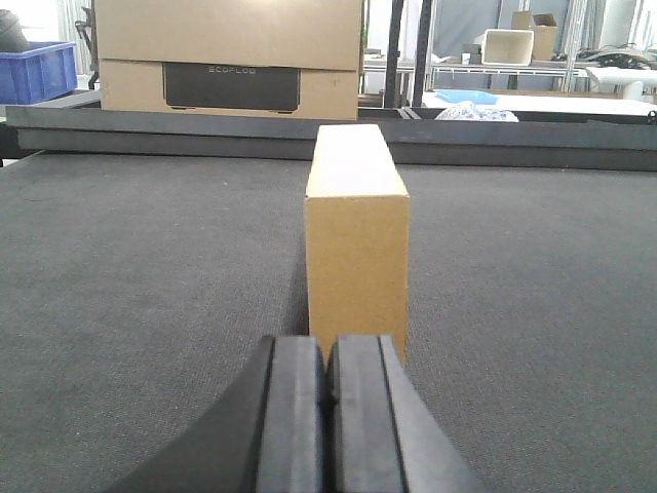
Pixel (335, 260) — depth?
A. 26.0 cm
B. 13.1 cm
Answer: A
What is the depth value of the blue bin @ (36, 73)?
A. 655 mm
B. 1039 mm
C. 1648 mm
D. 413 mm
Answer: C
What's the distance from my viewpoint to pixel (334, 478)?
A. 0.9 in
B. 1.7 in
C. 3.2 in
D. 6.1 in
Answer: C
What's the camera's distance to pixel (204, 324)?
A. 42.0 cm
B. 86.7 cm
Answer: A
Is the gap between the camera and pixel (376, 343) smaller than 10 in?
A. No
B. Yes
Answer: B
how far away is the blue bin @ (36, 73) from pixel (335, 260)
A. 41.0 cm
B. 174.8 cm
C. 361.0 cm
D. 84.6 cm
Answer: B
